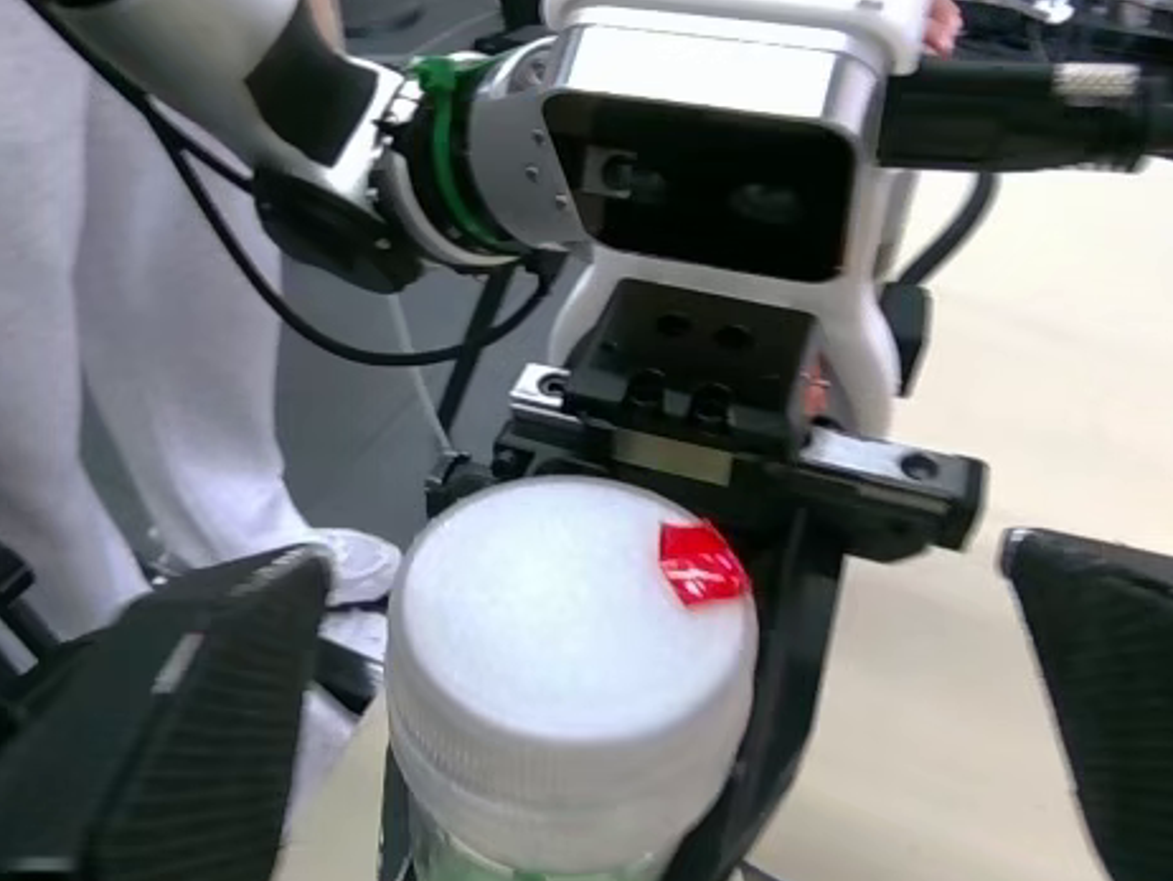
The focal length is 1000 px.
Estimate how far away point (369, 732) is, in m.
0.29
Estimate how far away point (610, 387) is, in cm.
16.3
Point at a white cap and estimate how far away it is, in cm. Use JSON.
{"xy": [567, 704], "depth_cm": 10.2}
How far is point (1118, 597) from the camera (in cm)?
8.0
